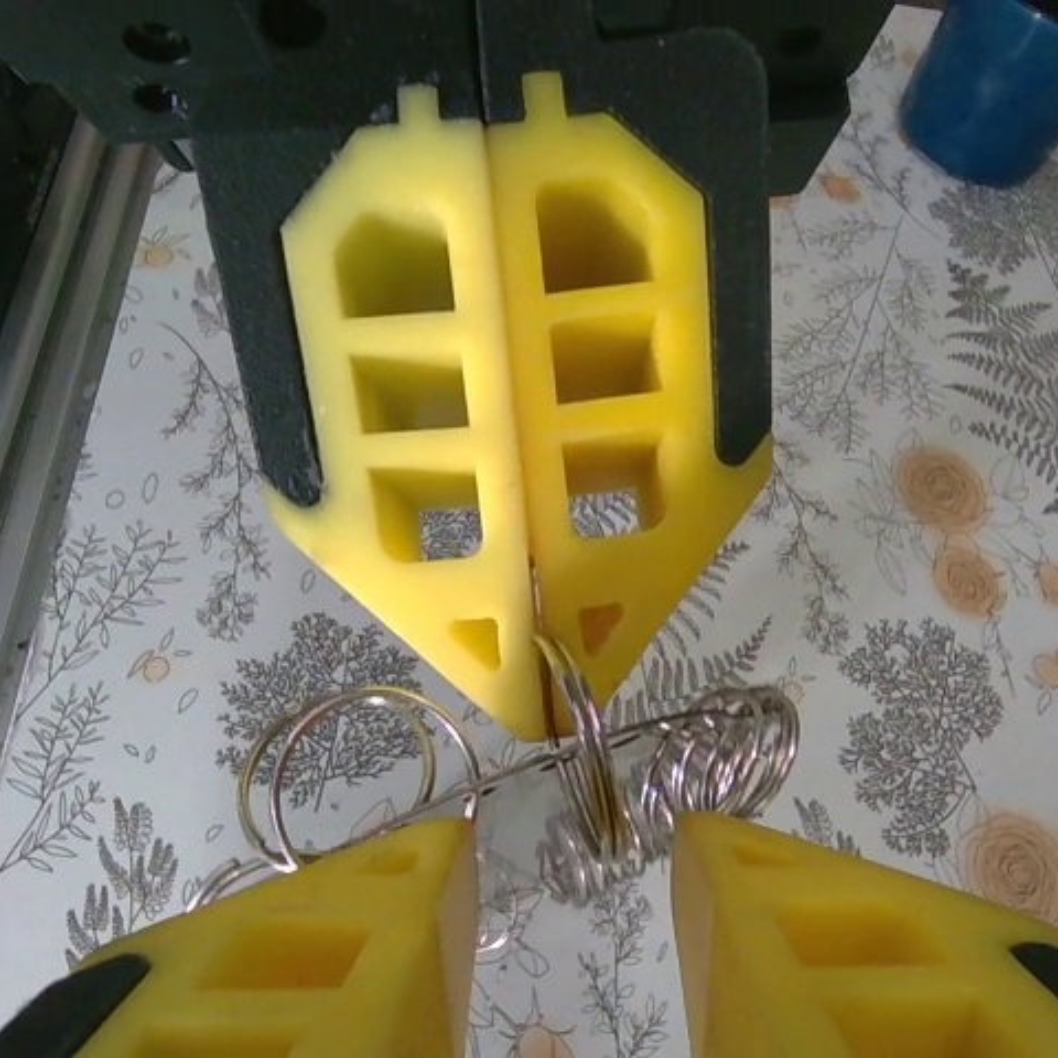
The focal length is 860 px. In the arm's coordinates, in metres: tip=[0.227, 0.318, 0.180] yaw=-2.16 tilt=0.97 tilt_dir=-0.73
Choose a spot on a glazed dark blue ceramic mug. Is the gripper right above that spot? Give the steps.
Glazed dark blue ceramic mug: pixel (1012, 71)
Spot straight below the gripper: (453, 957)
Gap right in the picture ≈ 0.234 m
Gap up in the picture ≈ 0.359 m
Picture right, in the arm's axes = (cos(yaw), sin(yaw)) = (cos(-2.16), sin(-2.16)) = (-0.556, -0.831)
Picture up, in the arm's axes = (-sin(yaw), cos(yaw)) = (0.831, -0.556)
Move = gap right × picture right + gap up × picture up = 0.234 × (-0.556, -0.831) + 0.359 × (0.831, -0.556) = (0.168, -0.394) m
Goal = tip + move = (0.227, 0.318) + (0.168, -0.394) = (0.395, -0.076) m
Distance to move = √(0.168² + (-0.394)²) = 0.428 m
Lined up (within 0.02 m)? 0.428 ≥ 0.02, so no
